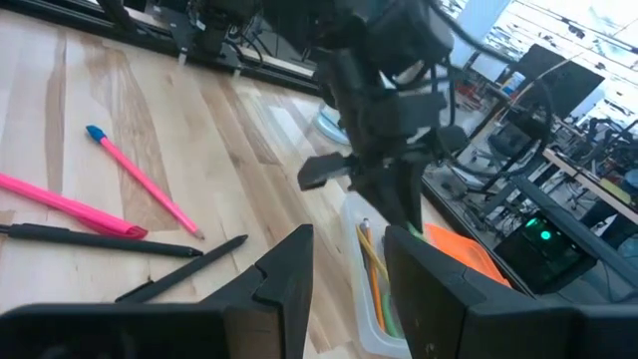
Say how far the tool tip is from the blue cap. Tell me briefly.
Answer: Estimated at 34.7 cm.
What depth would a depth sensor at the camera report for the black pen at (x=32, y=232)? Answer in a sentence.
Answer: It's 23.6 cm away.
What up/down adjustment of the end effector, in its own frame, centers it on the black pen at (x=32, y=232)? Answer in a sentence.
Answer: Shift 6.2 cm down.
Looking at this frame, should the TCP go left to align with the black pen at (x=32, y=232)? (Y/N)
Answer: Y
